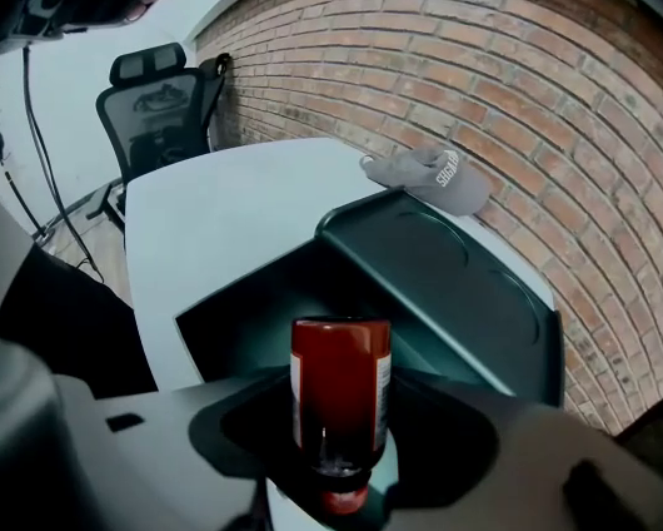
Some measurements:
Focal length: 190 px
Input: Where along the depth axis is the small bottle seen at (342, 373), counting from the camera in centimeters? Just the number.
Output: 7
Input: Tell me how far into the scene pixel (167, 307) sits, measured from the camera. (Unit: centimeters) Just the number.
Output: 15
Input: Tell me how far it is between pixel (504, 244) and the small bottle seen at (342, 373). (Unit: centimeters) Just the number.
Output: 52
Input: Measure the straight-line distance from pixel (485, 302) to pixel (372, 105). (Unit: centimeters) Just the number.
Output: 58
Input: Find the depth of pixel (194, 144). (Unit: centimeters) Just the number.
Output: 80
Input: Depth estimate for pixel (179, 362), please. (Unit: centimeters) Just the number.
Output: 12
